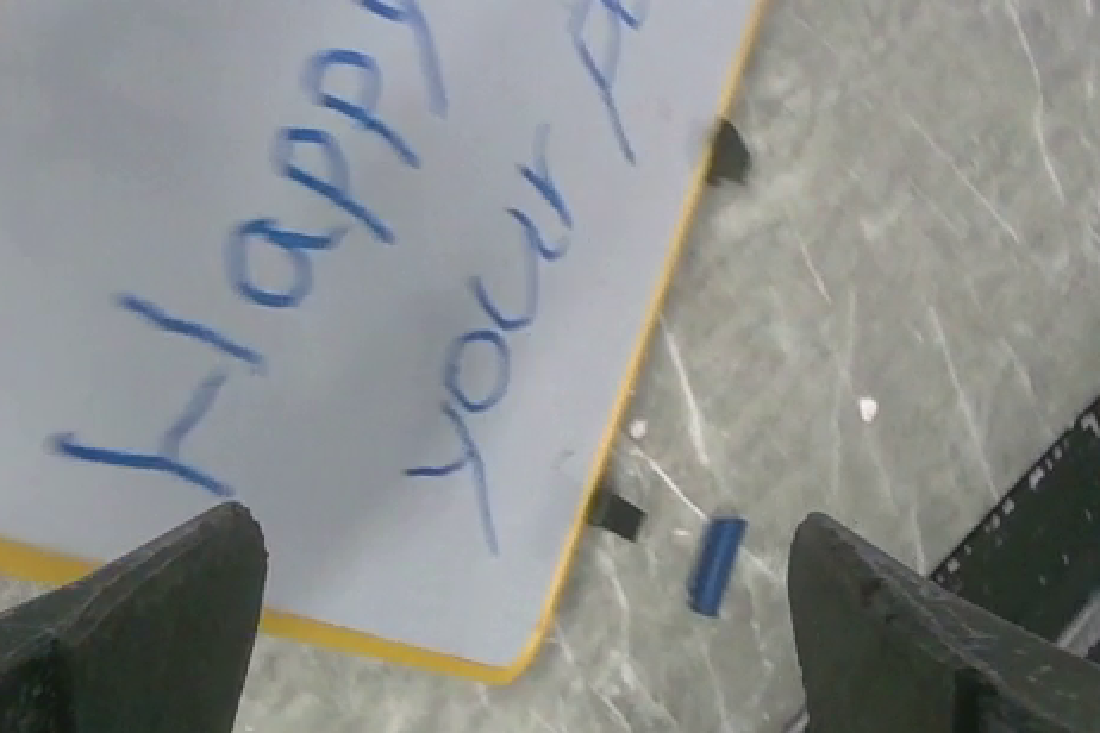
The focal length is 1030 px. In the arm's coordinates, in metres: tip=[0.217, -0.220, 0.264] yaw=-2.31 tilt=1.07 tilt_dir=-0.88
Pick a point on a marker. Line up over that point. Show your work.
Marker: at (727, 527)
Where the gripper would land: (416, 539)
Error right in the picture ≈ 0.136 m
Error up in the picture ≈ 0.011 m
Picture right, in the arm's axes = (cos(yaw), sin(yaw)) = (cos(-2.31), sin(-2.31)) = (-0.674, -0.739)
Picture up, in the arm's axes = (-sin(yaw), cos(yaw)) = (0.739, -0.674)
Move = error right × picture right + error up × picture up = 0.136 × (-0.674, -0.739) + 0.011 × (0.739, -0.674) = (-0.084, -0.108) m
Goal = tip + move = (0.217, -0.220) + (-0.084, -0.108) = (0.133, -0.328) m
Distance to move = √((-0.084)² + (-0.108)²) = 0.137 m
Lined up to begin with (within 0.02 m)? 0.137 ≥ 0.02, so no
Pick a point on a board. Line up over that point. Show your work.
Board: at (236, 236)
Where the gripper would land: (416, 539)
Error right in the picture ≈ -0.048 m
Error up in the picture ≈ 0.059 m
Picture right, in the arm's axes = (cos(yaw), sin(yaw)) = (cos(-2.31), sin(-2.31)) = (-0.674, -0.739)
Picture up, in the arm's axes = (-sin(yaw), cos(yaw)) = (0.739, -0.674)
Move = error right × picture right + error up × picture up = -0.048 × (-0.674, -0.739) + 0.059 × (0.739, -0.674) = (0.076, -0.004) m
Goal = tip + move = (0.217, -0.220) + (0.076, -0.004) = (0.293, -0.224) m
Distance to move = √(0.076² + (-0.004)²) = 0.076 m
Lined up to begin with (within 0.02 m)? 0.076 ≥ 0.02, so no
